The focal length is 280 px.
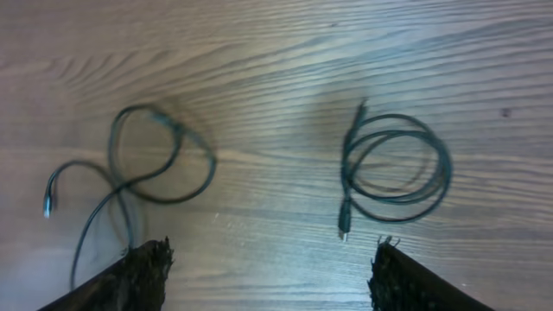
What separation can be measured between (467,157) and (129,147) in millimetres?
392

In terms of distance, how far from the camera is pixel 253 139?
0.322m

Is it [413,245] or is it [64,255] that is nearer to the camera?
[413,245]

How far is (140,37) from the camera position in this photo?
33.4 centimetres

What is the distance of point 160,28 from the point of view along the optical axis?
1.070 feet

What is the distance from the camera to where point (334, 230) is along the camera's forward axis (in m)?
0.319

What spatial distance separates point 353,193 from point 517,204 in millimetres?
152

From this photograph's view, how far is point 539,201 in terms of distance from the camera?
26.2 centimetres

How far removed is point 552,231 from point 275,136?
0.283 m

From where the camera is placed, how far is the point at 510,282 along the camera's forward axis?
0.925 ft

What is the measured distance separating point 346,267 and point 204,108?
0.816ft

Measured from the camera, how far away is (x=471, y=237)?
0.283 m

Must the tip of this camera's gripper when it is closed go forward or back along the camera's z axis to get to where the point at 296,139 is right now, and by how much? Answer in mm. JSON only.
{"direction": "forward", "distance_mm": 215}

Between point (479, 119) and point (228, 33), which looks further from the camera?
point (228, 33)

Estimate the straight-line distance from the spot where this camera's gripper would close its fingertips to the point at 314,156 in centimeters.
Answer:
22.0

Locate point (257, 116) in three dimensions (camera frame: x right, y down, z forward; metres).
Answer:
(-0.018, -0.043, 0.316)

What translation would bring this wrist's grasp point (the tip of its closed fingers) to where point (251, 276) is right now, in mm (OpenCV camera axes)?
(-29, 123, 264)

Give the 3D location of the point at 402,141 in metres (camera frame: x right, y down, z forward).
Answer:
(0.130, -0.013, 0.283)

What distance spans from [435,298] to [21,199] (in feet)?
1.895

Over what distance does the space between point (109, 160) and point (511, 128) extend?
463 mm

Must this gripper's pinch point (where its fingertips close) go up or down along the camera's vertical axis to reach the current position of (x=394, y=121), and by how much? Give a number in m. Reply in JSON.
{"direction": "up", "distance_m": 0.068}

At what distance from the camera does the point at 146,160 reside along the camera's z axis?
1.197 feet

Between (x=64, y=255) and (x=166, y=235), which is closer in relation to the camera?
(x=166, y=235)

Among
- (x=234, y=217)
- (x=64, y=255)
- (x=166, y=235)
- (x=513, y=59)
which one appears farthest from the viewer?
(x=64, y=255)

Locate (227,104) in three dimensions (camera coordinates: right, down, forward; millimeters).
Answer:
(-53, -56, 323)

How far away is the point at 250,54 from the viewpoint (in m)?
0.305

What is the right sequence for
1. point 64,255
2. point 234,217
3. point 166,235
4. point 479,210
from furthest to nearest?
1. point 64,255
2. point 166,235
3. point 234,217
4. point 479,210
